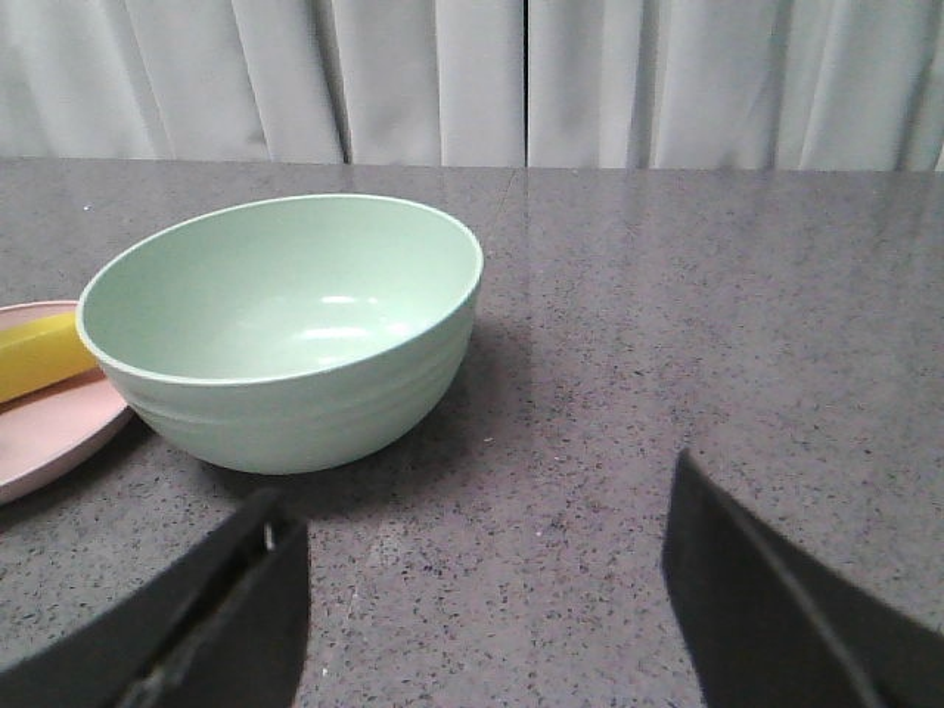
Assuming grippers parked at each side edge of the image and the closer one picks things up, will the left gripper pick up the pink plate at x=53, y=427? Yes
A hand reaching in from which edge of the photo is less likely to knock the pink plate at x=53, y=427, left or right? Right
